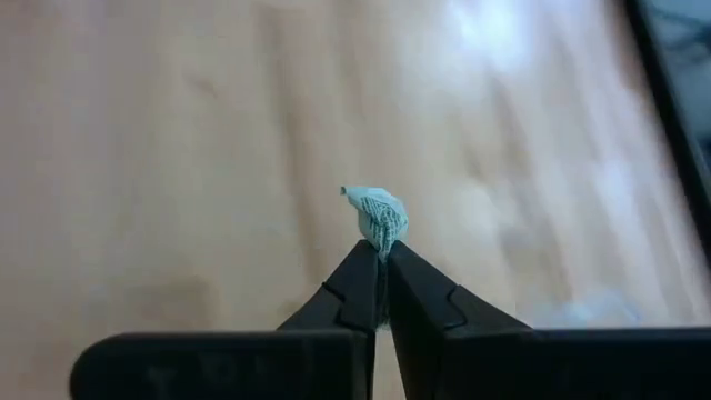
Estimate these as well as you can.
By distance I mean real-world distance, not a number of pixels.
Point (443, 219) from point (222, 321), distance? 13.2 centimetres
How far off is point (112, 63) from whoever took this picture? 15.3 centimetres
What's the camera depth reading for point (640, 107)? 35.9 centimetres
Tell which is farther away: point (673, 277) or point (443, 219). Point (673, 277)
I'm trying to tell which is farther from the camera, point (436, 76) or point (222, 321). Point (436, 76)
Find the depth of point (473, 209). 22.9 centimetres
